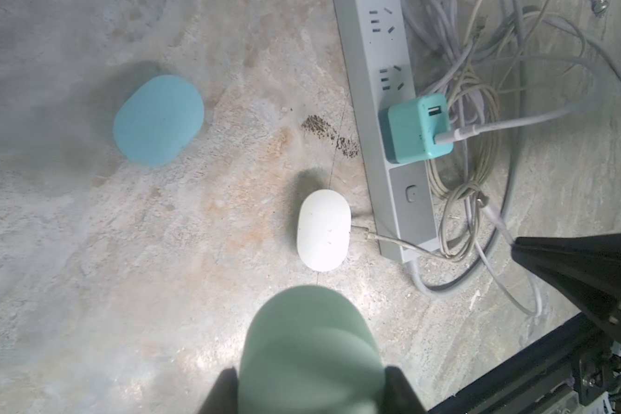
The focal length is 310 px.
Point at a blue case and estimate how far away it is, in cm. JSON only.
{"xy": [158, 121], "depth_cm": 19.8}
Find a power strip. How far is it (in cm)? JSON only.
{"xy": [376, 38], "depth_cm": 24.8}
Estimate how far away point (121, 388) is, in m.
0.217
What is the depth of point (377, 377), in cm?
8.4
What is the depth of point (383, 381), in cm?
8.5
